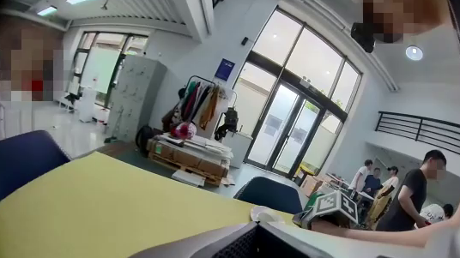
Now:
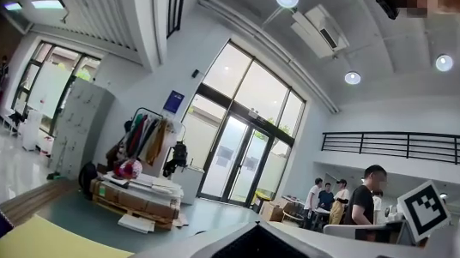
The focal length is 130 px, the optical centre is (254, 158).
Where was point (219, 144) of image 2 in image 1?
[268, 113]
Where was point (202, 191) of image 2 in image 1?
[249, 157]
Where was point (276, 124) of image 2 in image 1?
[329, 96]
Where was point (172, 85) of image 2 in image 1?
[223, 53]
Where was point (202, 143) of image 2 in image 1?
[252, 111]
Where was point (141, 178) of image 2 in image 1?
[195, 139]
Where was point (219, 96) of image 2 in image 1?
[269, 63]
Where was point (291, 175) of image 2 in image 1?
[339, 152]
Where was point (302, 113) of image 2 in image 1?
[358, 87]
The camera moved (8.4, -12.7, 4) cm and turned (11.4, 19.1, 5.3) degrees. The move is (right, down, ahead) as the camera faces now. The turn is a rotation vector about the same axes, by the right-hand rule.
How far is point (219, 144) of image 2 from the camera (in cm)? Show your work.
Match in image 1: (268, 113)
Lens distortion: small
With the camera's turn undone = (268, 113) rotated by (-11.4, -19.1, -5.3) degrees = (221, 141)
Parallax in y = 141 - 144 = -3 px, too small to triangulate
Estimated depth ~ 328.9 cm
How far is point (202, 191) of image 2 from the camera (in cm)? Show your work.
Match in image 1: (249, 157)
Lens distortion: small
With the camera's turn undone = (249, 157) rotated by (-11.4, -19.1, -5.3) degrees = (204, 187)
Parallax in y = 187 - 191 = -4 px, too small to triangulate
Estimated depth ~ 316.3 cm
